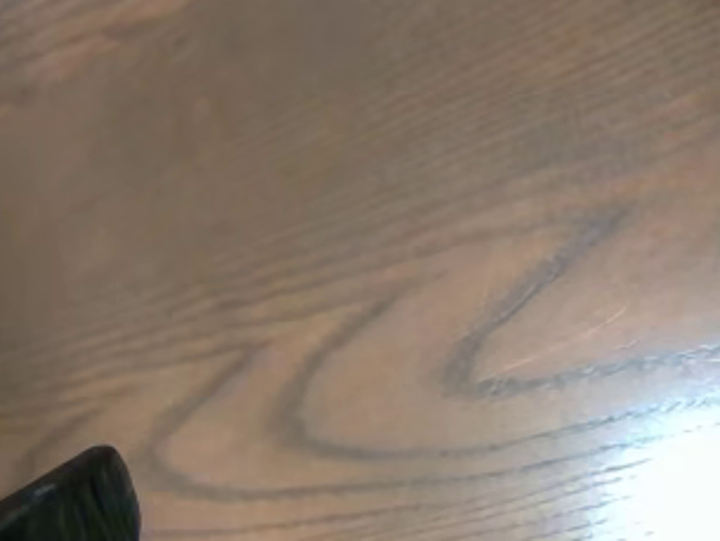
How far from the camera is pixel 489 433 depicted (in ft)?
1.100

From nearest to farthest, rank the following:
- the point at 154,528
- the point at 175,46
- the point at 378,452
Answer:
the point at 378,452 → the point at 175,46 → the point at 154,528

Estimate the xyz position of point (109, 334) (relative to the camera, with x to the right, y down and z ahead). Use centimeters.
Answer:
(-13.3, 3.4, 45.5)

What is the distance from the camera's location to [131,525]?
0.331 feet

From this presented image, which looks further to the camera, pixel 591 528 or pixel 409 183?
pixel 409 183

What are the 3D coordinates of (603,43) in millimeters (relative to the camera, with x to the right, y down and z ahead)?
(98, -92, 294)

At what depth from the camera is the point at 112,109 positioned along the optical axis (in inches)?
17.45

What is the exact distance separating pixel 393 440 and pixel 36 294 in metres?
0.242

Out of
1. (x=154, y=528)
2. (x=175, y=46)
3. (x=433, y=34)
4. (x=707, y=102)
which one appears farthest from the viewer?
(x=154, y=528)

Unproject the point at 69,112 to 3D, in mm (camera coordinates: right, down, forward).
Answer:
(-159, -90, 461)

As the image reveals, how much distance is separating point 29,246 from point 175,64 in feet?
0.485

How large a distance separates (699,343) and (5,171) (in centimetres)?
40.5

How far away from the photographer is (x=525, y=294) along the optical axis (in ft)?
1.054

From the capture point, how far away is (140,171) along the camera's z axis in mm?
435

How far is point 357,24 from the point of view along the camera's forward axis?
1.167 feet

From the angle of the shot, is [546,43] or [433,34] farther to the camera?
[433,34]

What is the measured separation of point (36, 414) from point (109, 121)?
0.177 metres

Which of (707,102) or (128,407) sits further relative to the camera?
(128,407)

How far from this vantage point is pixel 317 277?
378 millimetres

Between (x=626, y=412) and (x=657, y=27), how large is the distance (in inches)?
6.12

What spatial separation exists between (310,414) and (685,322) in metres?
0.186

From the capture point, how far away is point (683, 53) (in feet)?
0.910

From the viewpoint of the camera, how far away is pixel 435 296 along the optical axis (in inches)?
13.57
